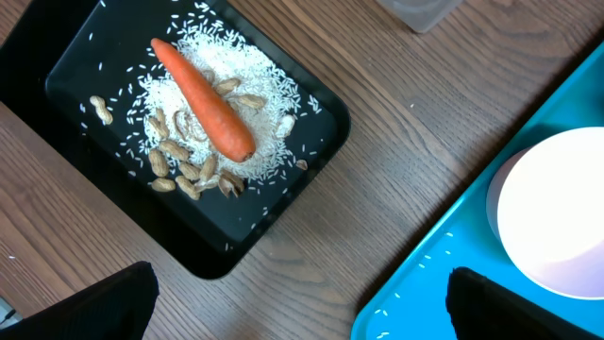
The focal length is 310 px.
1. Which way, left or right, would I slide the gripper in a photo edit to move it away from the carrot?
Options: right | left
right
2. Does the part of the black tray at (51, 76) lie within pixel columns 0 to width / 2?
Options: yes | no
yes
